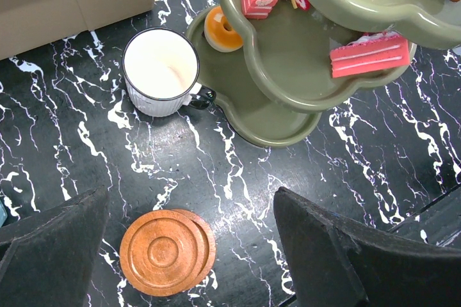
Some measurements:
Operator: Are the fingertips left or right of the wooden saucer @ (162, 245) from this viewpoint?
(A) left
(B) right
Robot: B
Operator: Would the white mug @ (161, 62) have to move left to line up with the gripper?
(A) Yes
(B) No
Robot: B
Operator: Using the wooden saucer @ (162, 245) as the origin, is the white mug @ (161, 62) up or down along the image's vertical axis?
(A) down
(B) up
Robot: B
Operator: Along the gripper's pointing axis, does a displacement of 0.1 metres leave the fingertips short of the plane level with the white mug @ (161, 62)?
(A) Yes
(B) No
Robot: A
